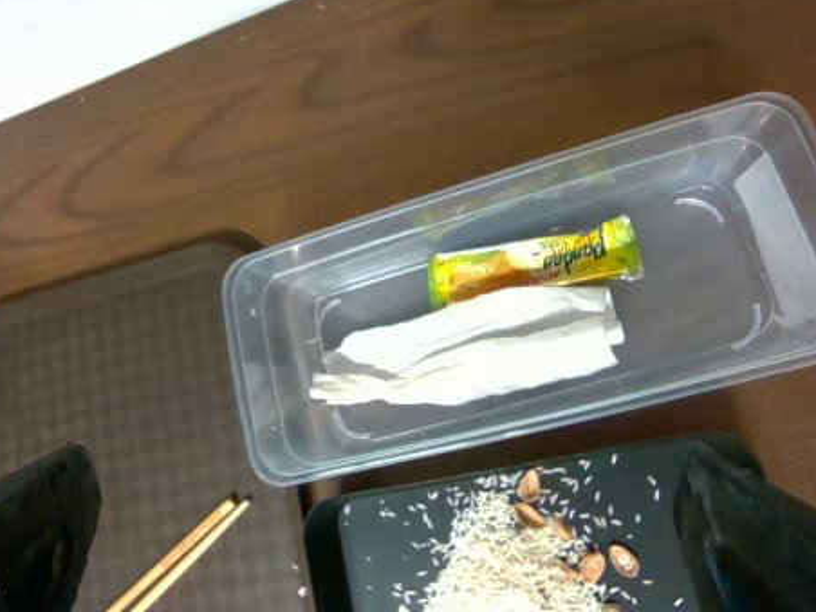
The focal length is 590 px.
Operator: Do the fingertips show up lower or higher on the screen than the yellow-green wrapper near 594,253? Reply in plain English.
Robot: The fingertips are lower in the picture.
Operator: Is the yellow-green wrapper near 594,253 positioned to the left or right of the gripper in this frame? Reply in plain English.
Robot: Right for the yellow-green wrapper near 594,253.
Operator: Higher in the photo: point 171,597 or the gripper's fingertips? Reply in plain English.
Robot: The gripper's fingertips are higher in the photo.
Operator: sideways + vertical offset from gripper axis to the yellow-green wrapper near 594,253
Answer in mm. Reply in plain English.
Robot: It's 132 mm to the right and 62 mm down.
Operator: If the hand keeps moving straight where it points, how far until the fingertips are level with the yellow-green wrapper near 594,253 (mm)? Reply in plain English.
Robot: It's 268 mm.
